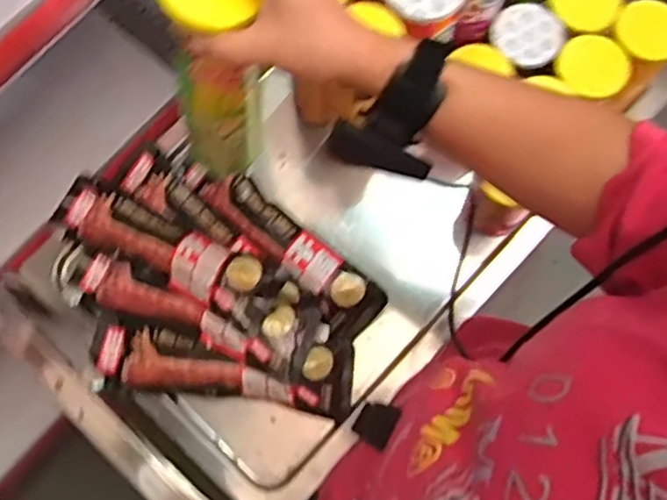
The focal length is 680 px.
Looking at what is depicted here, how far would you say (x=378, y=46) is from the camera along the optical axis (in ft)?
1.399

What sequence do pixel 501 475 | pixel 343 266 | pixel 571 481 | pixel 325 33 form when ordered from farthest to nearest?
pixel 343 266, pixel 325 33, pixel 501 475, pixel 571 481

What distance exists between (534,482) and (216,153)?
417 millimetres

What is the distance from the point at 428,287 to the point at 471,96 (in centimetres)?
76.5

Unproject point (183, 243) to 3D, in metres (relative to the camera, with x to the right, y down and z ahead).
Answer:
(-0.154, -0.007, 0.700)

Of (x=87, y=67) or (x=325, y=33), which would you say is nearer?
(x=325, y=33)

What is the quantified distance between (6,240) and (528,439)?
0.882 meters

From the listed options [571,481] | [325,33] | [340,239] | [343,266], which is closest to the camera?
[571,481]

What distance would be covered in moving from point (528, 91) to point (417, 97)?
0.069m

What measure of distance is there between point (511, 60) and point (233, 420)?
465 millimetres

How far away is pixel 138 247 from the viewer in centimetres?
70.9

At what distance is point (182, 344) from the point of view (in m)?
0.697

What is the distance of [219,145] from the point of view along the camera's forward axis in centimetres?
59.4

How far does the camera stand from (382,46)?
42.6 centimetres

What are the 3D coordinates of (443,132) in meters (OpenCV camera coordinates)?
(0.072, -0.077, 0.444)

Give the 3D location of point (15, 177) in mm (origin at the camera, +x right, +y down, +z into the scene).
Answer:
(-449, -102, 957)

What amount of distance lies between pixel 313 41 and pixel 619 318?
24.3 centimetres

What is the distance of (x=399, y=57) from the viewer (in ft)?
1.386

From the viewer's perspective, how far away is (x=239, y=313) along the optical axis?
68.3cm

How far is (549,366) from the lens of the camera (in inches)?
11.99

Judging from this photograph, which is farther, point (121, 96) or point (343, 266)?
point (121, 96)

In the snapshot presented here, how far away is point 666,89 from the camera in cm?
79.1
